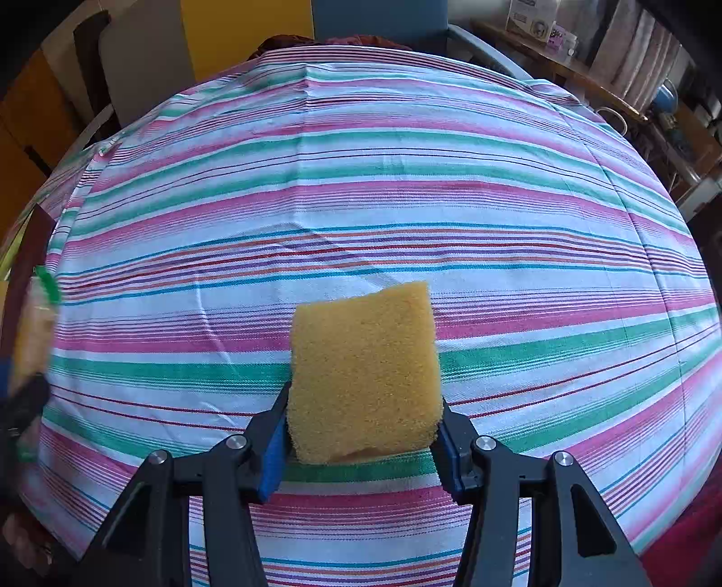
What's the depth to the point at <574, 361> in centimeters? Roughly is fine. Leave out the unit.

12

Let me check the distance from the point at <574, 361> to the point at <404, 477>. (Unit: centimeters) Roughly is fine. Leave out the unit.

12

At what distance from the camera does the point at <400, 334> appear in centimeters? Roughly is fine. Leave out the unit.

10

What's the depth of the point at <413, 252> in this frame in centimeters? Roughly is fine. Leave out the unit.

15

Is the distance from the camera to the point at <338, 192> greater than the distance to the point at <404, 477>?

yes

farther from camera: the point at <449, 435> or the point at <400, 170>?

point at <400, 170>

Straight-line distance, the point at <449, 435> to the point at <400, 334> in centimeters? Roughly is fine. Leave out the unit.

4

